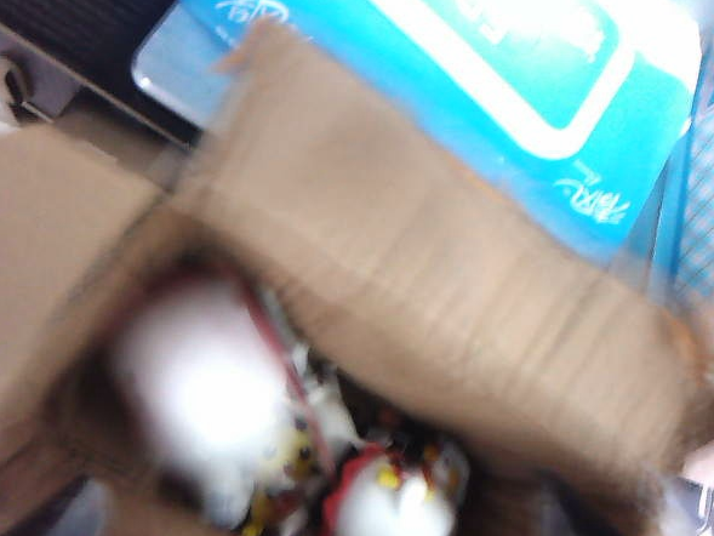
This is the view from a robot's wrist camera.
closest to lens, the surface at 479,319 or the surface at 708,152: The surface at 479,319.
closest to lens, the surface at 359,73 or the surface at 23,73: The surface at 359,73.
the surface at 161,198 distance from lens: 16 cm.
